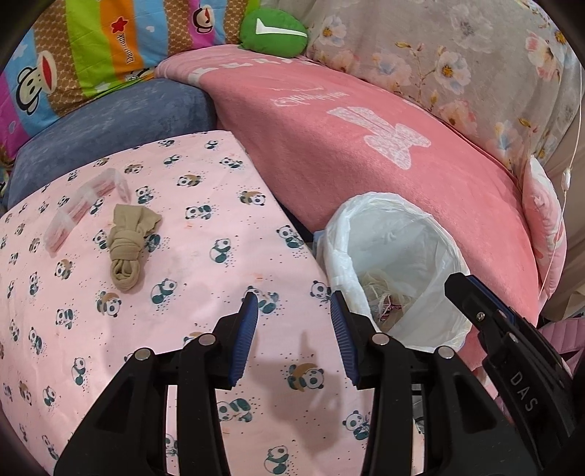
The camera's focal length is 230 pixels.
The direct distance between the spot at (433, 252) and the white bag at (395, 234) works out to 7.9 cm.
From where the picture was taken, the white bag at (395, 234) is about 38.0 cm away.
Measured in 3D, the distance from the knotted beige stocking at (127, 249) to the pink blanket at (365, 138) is 42.0 cm.
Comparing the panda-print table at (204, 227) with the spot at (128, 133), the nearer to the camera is the panda-print table at (204, 227).
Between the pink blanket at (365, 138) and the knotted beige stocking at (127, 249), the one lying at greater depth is the pink blanket.
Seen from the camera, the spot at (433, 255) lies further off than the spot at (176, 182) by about 5.3 cm.
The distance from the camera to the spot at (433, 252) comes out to 34.6 cm.
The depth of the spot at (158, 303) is 19.3 cm.
